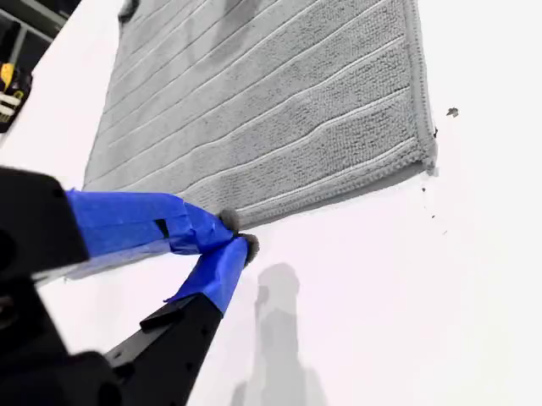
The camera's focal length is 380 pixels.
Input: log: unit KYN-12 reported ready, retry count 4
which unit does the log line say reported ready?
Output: KYN-12
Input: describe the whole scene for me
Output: a grey ribbed cloth is lying on a white surface, with a few dark specks scattered near its corner. a black gripper with blue-wrapped fingers reaches in from the left, close to the cloth's edge. something black and yellow is partly visible at the far left.
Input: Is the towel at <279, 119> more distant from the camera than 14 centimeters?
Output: Yep.
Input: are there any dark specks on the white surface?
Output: yes, a few
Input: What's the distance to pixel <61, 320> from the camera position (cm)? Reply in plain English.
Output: Pixel <61, 320> sits 27 centimeters from the camera.
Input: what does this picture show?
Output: a gripper with blue-covered fingers at the edge of a striped grey cloth on a white surface.
